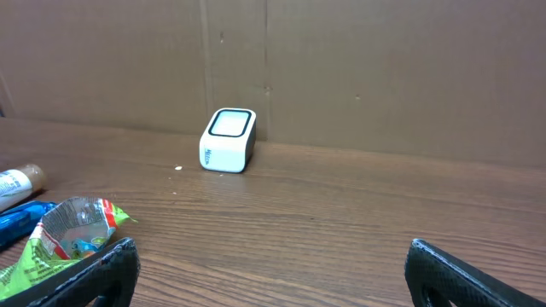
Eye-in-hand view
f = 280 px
**If the image centre were the origin and the x-axis pointed right, would the green packet at pixel (74, 229)'s x value be positive or negative?**
negative

**If someone accidentally deleted half the image and the green packet at pixel (74, 229) survived, which half went, right or left?**
right

